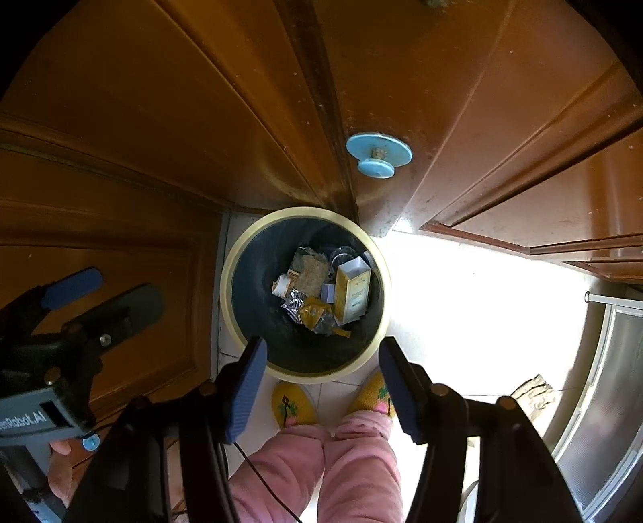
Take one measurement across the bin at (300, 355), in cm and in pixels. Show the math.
Real size ≈ 23.6 cm
Edges: (301, 383), (309, 207)
Apparent size = √((309 - 301)² + (383 - 207)²) = 176 px
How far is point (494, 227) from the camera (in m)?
0.284
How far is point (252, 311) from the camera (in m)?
0.397
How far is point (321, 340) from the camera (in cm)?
47.7
